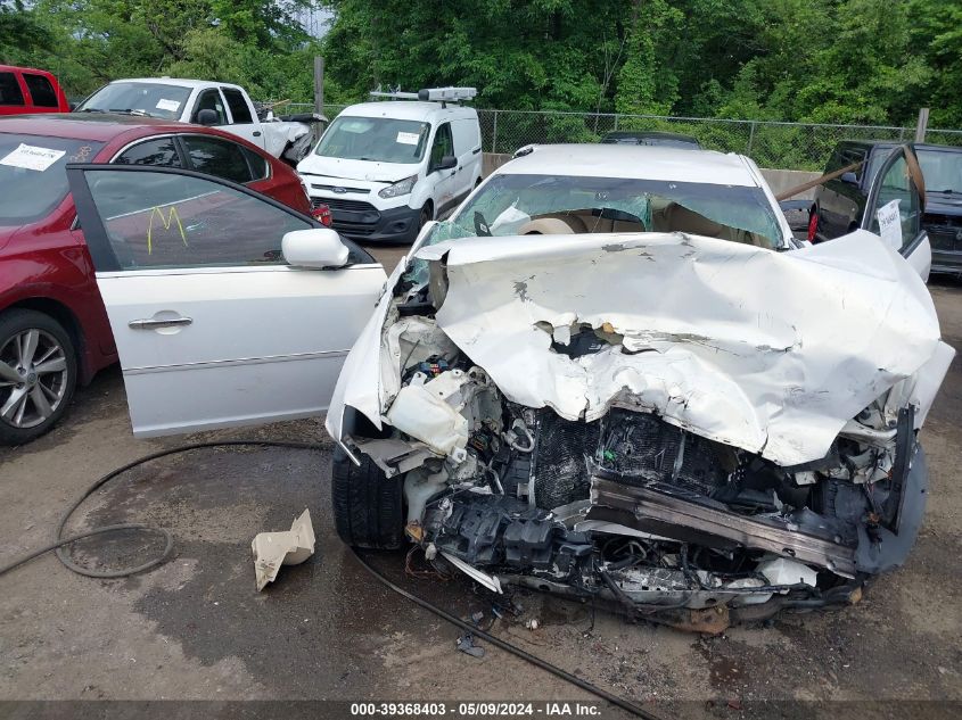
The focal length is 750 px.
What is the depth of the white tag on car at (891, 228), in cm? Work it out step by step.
Opposite edges: (893, 199), (896, 250)
True span ≈ 32.8 cm
Span in pixels = √((896 - 893)² + (250 - 199)²) = 51 px
Depth = focal length × true span / span in pixels = 750 × 32.8 / 51 = 482.4 cm
